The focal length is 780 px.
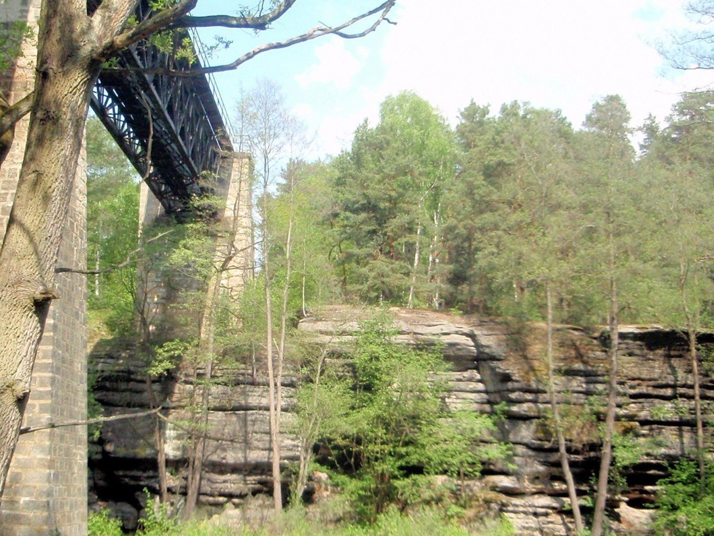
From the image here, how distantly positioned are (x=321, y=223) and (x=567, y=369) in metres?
10.6

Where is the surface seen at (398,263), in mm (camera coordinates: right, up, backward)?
(1537, 174, -29845)

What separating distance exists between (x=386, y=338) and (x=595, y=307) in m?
7.50

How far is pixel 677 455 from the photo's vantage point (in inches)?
873

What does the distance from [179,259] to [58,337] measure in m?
10.6

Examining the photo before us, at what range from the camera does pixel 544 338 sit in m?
24.1

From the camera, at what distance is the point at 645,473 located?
72.8 ft

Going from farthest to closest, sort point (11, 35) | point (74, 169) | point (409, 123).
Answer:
1. point (409, 123)
2. point (11, 35)
3. point (74, 169)

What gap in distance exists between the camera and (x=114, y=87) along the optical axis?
14059 mm

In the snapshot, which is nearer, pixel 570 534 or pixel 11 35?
pixel 11 35

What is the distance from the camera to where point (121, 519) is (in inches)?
811

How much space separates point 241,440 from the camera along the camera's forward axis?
2173 centimetres

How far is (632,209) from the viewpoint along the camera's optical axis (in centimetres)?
2185

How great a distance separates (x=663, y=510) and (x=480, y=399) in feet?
18.0

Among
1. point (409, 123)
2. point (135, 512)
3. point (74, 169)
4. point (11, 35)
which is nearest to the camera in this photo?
point (74, 169)

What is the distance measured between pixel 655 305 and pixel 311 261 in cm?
995

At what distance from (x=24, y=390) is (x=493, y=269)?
23.1 m

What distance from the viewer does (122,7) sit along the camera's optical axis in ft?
17.5

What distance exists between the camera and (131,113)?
15.4 metres

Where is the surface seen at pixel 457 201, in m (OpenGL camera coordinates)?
(3.86, 2.58, -30.63)

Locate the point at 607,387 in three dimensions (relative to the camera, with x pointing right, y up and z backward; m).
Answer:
(7.17, -3.44, -22.85)

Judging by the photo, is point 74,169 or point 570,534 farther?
point 570,534

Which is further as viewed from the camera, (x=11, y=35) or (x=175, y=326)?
(x=175, y=326)
